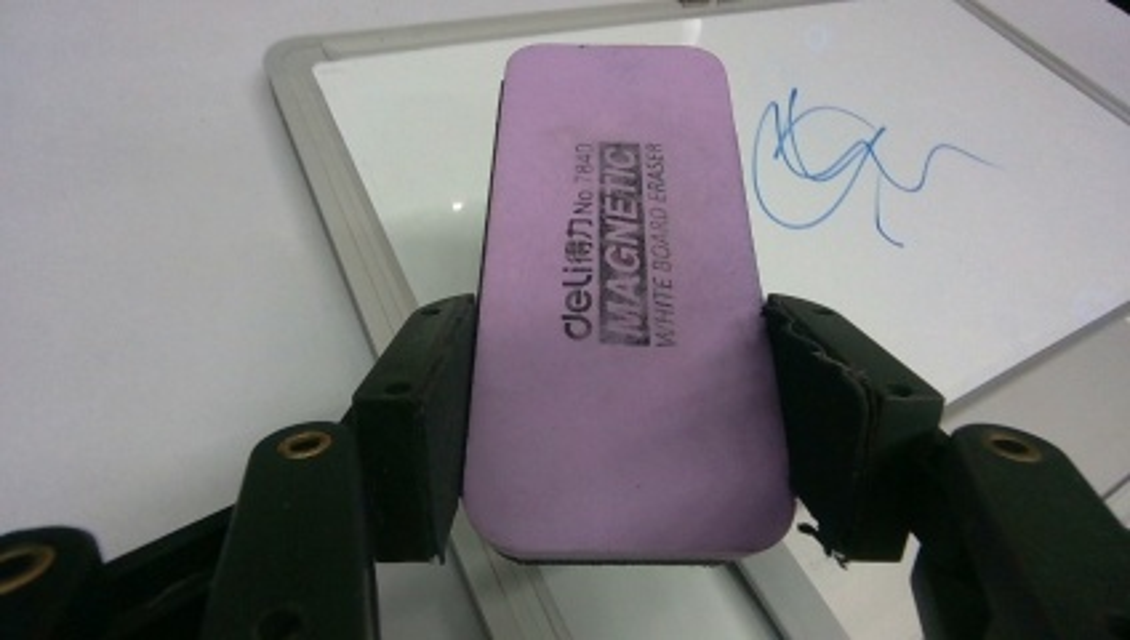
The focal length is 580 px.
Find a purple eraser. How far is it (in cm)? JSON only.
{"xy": [630, 460], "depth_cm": 8.5}
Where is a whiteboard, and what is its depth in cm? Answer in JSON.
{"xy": [936, 161], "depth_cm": 28.1}
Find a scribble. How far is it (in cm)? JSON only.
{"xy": [779, 150], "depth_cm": 26.3}
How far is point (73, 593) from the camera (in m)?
0.052
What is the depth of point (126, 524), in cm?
14.3
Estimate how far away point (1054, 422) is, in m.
0.202
